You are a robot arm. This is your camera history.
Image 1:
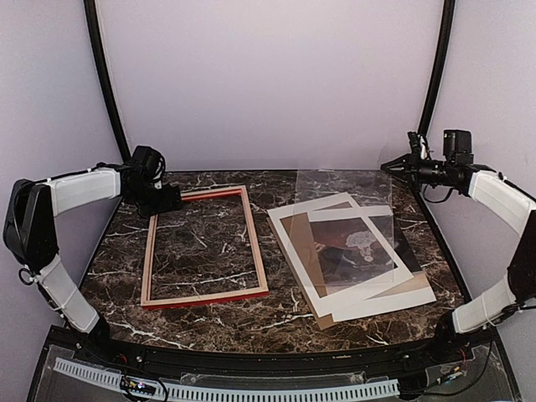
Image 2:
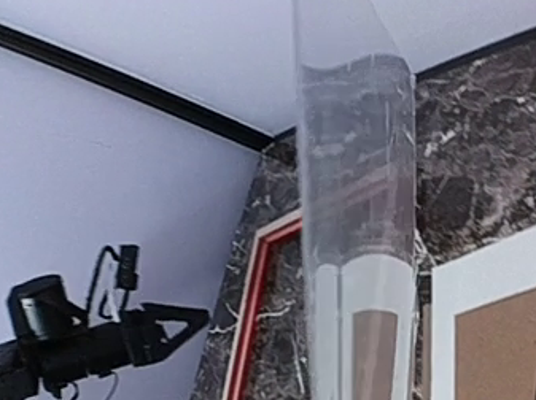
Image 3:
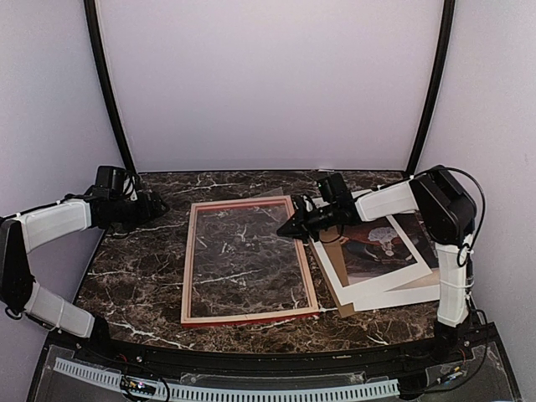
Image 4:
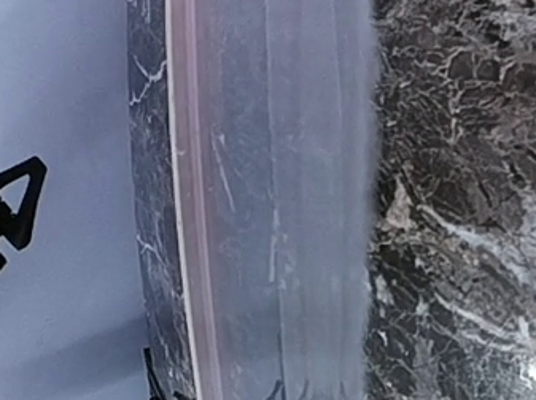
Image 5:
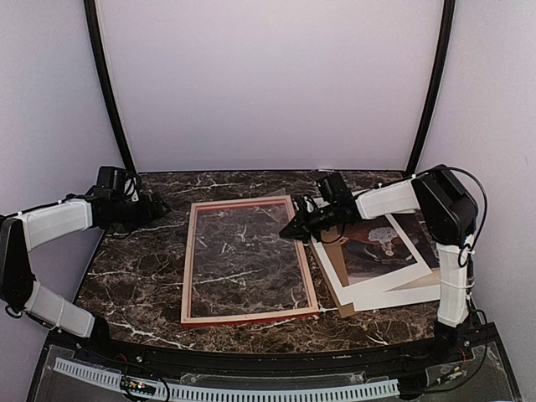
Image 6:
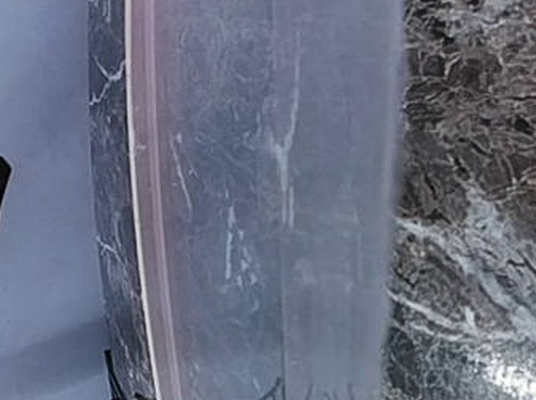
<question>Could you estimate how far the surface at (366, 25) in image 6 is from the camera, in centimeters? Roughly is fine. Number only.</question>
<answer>14</answer>
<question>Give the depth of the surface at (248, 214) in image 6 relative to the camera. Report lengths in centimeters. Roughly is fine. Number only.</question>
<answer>23</answer>
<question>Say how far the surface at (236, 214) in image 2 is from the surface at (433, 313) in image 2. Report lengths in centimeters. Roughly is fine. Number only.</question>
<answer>62</answer>
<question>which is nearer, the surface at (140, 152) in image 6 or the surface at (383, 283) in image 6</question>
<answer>surface at (383, 283) in image 6</answer>
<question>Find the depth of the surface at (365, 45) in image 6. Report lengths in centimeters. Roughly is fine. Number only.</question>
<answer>14</answer>
